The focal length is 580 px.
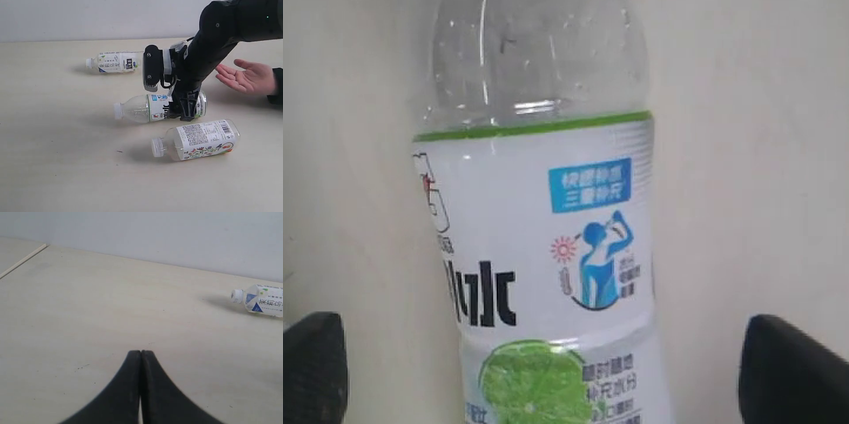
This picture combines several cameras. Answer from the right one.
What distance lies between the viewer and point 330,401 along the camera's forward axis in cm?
10.7

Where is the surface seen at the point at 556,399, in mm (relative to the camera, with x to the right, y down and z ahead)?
(-3, 46, 143)

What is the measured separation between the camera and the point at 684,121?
0.229m

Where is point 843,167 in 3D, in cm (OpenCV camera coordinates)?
(11.8, -1.9, 25.4)

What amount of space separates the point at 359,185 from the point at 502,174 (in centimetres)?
8.2

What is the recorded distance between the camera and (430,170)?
0.140 m

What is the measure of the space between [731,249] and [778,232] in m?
0.023

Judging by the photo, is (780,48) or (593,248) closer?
(593,248)

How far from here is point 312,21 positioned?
0.601 feet

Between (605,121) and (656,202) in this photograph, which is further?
(656,202)

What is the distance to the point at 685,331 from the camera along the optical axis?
0.782 feet

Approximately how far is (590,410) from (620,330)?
2.1 centimetres

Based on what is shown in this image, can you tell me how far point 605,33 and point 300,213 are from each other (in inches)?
4.93

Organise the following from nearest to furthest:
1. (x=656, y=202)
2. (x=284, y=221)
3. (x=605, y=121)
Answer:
(x=605, y=121) < (x=284, y=221) < (x=656, y=202)

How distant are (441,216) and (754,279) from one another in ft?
0.501

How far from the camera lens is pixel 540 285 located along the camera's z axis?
139 mm

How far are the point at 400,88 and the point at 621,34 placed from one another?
3.31 inches

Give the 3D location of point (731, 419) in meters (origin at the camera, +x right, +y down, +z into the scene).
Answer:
(0.069, 0.087, 0.250)

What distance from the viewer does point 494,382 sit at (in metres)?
0.147

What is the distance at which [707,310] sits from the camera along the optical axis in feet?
0.790

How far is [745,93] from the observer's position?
236mm

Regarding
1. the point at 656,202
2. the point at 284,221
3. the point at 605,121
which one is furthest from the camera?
the point at 656,202

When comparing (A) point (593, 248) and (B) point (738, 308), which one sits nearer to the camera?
(A) point (593, 248)
